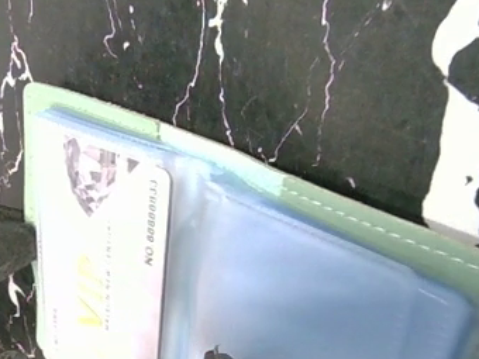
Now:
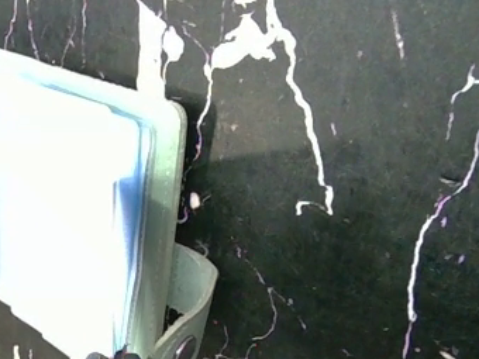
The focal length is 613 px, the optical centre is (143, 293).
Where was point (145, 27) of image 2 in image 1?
[456, 126]
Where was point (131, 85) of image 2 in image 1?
[412, 211]
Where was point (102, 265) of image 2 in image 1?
out of view
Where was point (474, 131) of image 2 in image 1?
out of view
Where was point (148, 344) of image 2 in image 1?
out of view
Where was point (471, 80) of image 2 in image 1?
out of view
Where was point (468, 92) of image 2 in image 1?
out of view
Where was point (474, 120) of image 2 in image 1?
out of view
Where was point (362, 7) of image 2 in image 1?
out of view
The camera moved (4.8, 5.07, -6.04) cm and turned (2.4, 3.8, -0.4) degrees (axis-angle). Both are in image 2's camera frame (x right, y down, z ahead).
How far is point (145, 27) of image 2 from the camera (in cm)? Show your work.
Same point in image 1: (456, 126)
Lens distortion: small
With the camera's turn undone = (456, 126) rotated by (-2.4, -3.8, 0.4) degrees = (405, 160)
Disparity in x = 405 − 145 = 260 px
Pixels from centre = 405 − 143 = 262 px
Depth = (focal length × move right − pixels from centre × move ahead) / disparity = (613 × 4.8 − 262 × (-6.04)) / 260 = (2942.4 − (-1582.48)) / 260 = 4524.88 / 260 = 17.4 cm
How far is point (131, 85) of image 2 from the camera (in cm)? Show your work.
Same point in image 1: (412, 211)
Lens distortion: small
With the camera's turn undone = (412, 211) rotated by (-2.4, -3.8, 0.4) degrees = (364, 240)
Disparity in x = 364 − 131 = 233 px
Pixels from centre = 364 − 143 = 221 px
Depth = (focal length × move right − pixels from centre × move ahead) / disparity = (613 × 4.8 − 221 × (-6.04)) / 233 = (2942.4 − (-1334.84)) / 233 = 4277.24 / 233 = 18.4 cm
